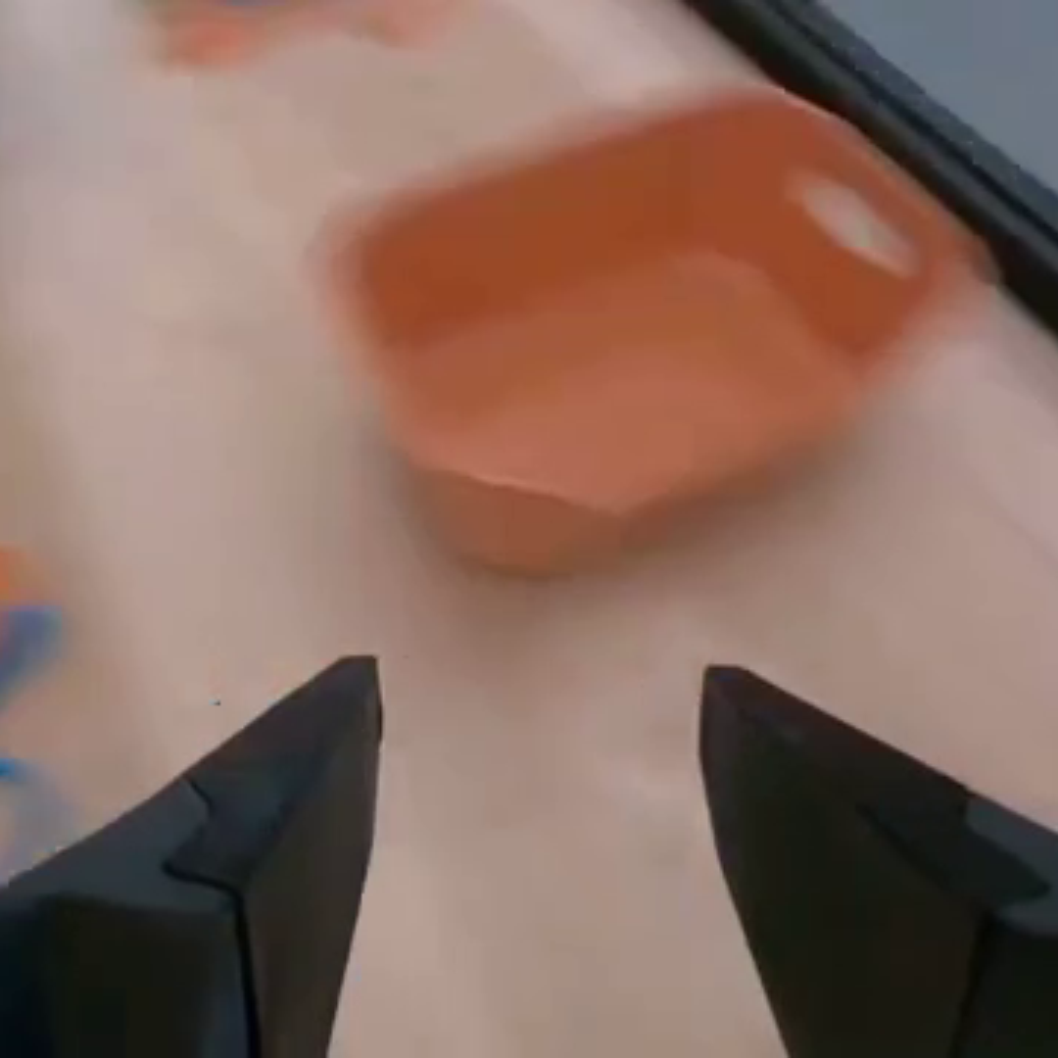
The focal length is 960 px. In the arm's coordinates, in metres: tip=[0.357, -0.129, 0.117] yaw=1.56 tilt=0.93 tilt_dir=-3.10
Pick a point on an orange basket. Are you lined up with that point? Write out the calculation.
Orange basket: at (648, 324)
Spot straight below the gripper: (542, 913)
Gap right in the picture ≈ 0.041 m
Gap up in the picture ≈ 0.174 m
Picture right, in the arm's axes = (cos(yaw), sin(yaw)) = (cos(1.56), sin(1.56)) = (0.011, 1.000)
Picture up, in the arm's axes = (-sin(yaw), cos(yaw)) = (-1.000, 0.011)
Move = gap right × picture right + gap up × picture up = 0.041 × (0.011, 1.000) + 0.174 × (-1.000, 0.011) = (-0.174, 0.043) m
Target = tip + move = (0.357, -0.129) + (-0.174, 0.043) = (0.183, -0.086) m
Distance to move = √((-0.174)² + 0.043²) = 0.179 m
Lined up (within 0.02 m)? 0.179 ≥ 0.02, so no
